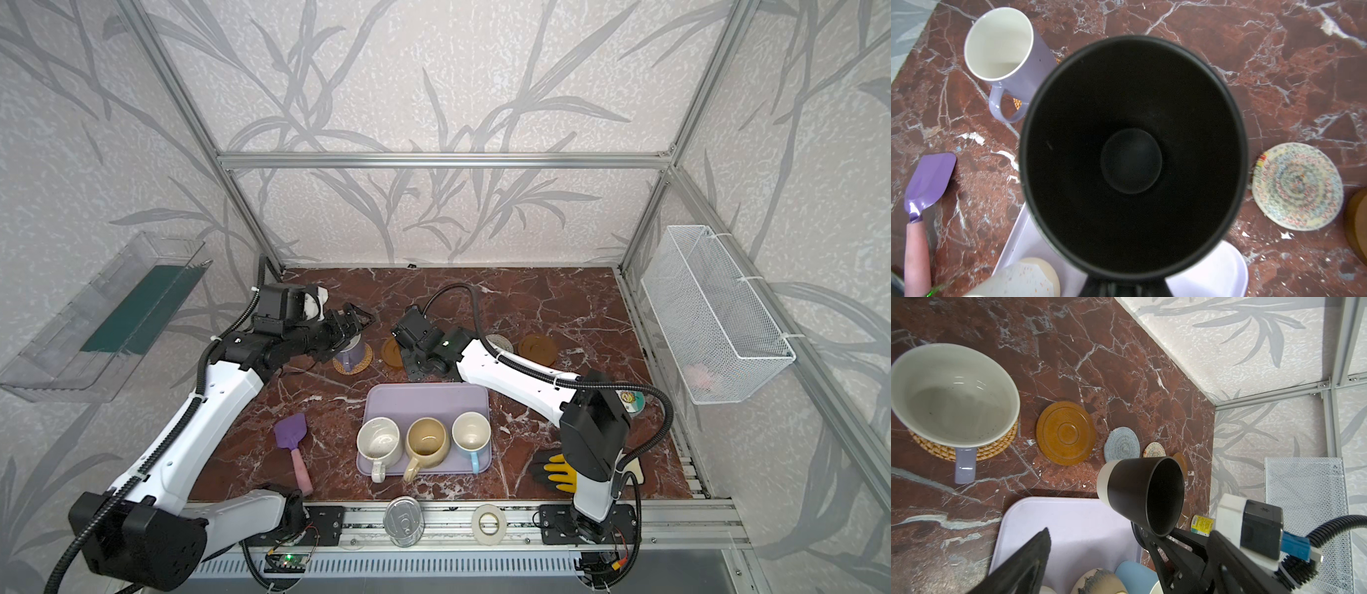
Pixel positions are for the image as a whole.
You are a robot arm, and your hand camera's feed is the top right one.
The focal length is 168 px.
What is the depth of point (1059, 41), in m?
0.296
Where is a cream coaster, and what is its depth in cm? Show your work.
Pixel: (1298, 185)
Edges: (1295, 230), (1301, 143)
Apparent span = sqrt((1301 - 1295)^2 + (230 - 143)^2) = 87 px
Real span ≈ 10.7 cm
Distance from the camera = focal length * real span / apparent span = 168 * 10.7 / 87 = 20.7 cm
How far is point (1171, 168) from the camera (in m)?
0.137
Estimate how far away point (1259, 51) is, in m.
0.255
